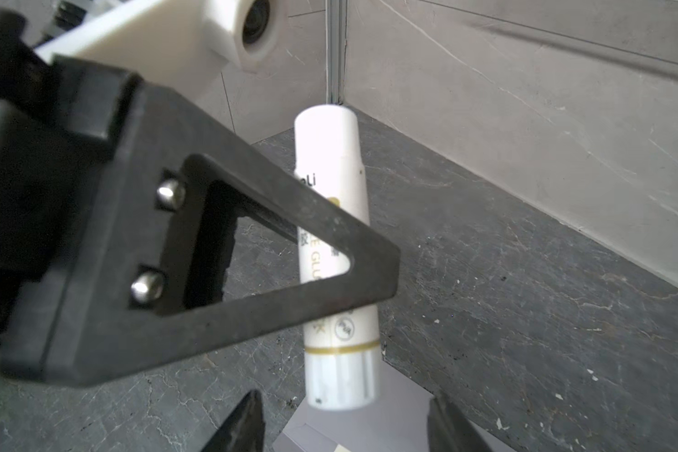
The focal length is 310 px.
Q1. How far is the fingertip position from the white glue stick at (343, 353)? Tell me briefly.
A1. About 1.8 cm.

